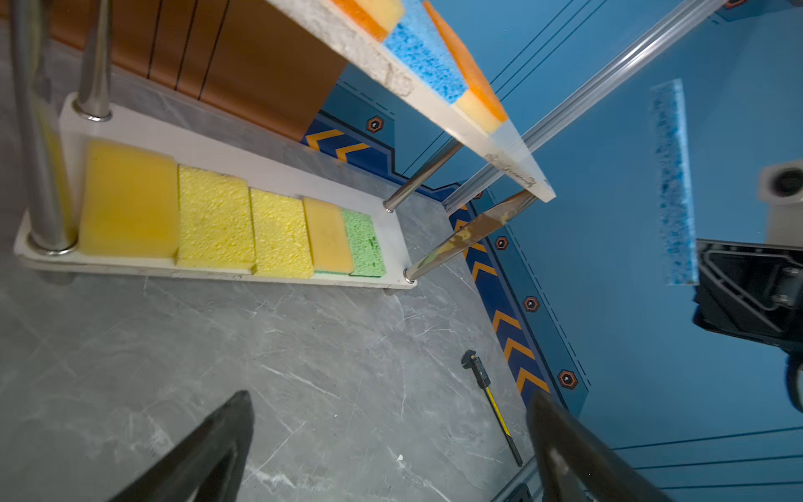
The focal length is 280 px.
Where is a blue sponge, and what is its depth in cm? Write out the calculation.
Location: (414, 40)
Endpoints: (401, 20), (448, 102)
Apparent span = sqrt((448 - 401)^2 + (102 - 20)^2) = 95 px
Physical span ≈ 6.2 cm
Depth = focal length * physical span / apparent span = 280 * 6.2 / 95 = 18.3 cm
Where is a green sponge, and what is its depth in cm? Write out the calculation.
Location: (364, 243)
Endpoints: (360, 213), (368, 276)
Apparent span = sqrt((368 - 360)^2 + (276 - 213)^2) = 64 px
Physical span ≈ 11.5 cm
Depth = focal length * physical span / apparent span = 280 * 11.5 / 64 = 50.3 cm
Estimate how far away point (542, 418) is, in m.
0.09
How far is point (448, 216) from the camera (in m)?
1.05
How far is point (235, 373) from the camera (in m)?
0.34
